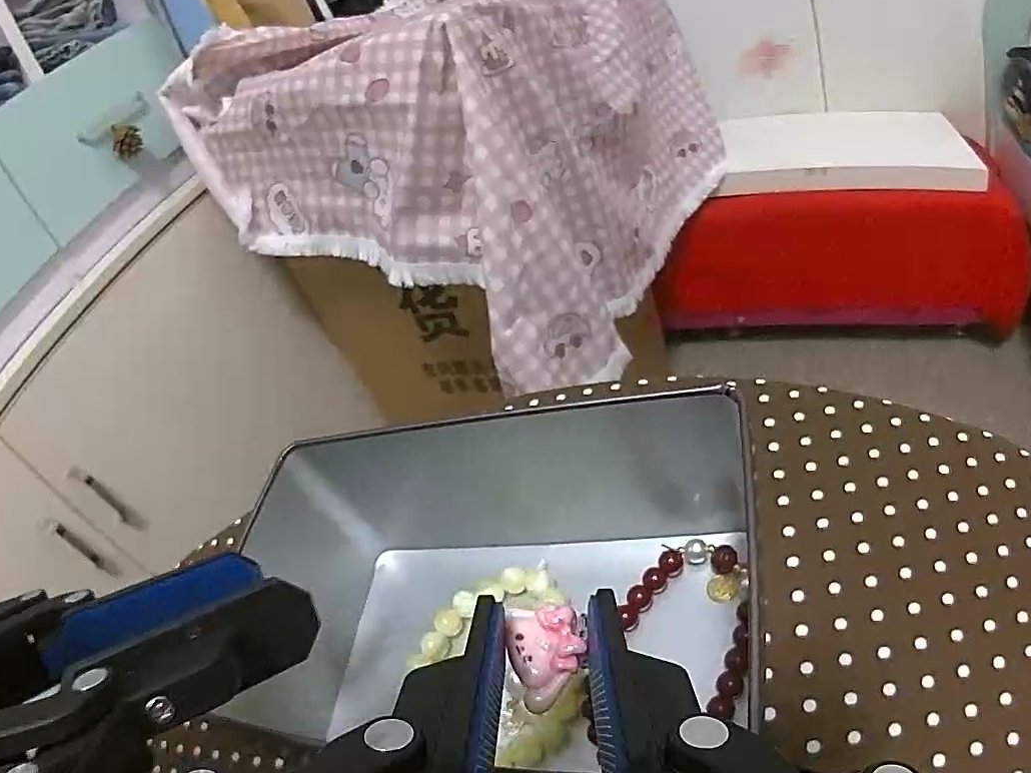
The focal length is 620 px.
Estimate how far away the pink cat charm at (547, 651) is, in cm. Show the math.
True size ≈ 1.9 cm
Opposite edges: (537, 609), (559, 696)
Size in the image = sqrt((559 - 537)^2 + (696 - 609)^2) = 90 px
Depth = focal length * true size / size in the image = 620 * 1.9 / 90 = 13.1 cm
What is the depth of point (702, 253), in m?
1.076
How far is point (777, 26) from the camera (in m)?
0.961
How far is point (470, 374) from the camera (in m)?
0.973
